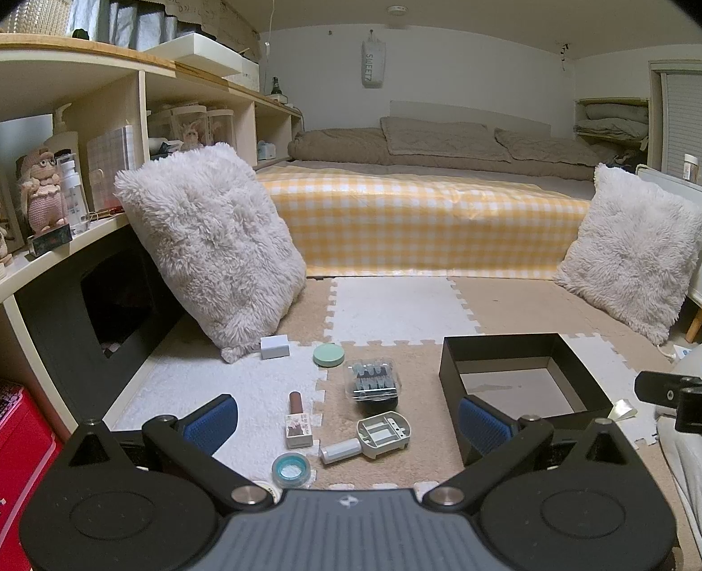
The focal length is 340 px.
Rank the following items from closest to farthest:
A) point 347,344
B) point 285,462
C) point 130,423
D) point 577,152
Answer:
point 285,462
point 130,423
point 347,344
point 577,152

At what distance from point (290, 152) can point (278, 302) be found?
1401 mm

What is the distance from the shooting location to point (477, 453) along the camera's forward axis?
0.318 metres

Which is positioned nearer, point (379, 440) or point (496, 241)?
point (379, 440)

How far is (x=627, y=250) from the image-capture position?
22.61 inches

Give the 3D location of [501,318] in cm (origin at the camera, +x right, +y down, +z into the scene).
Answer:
(31.0, 6.2, 63.6)

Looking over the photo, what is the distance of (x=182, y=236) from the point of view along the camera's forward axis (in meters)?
0.451

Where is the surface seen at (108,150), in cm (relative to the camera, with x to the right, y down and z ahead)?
(-42.0, -24.9, 43.6)

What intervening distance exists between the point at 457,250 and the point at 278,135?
133.0 centimetres

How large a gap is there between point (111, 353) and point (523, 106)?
256.1cm

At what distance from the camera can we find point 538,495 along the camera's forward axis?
0.050m

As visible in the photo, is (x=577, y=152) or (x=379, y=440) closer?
(x=379, y=440)

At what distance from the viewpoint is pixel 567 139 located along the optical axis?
1.859 m

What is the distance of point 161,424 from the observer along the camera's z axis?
82 millimetres

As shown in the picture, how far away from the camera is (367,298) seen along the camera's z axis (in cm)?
73.1

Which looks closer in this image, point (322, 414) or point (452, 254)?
point (322, 414)

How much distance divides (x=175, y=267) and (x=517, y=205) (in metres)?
0.743

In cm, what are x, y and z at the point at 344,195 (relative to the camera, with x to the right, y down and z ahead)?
(-1.5, -20.4, 73.7)

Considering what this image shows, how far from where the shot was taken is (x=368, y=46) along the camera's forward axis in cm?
173.4

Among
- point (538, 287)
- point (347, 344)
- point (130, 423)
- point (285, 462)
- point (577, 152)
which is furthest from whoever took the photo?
point (577, 152)

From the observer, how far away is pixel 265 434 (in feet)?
1.256

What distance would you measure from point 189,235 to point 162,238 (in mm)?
43

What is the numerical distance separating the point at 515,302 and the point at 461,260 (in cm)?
18.1
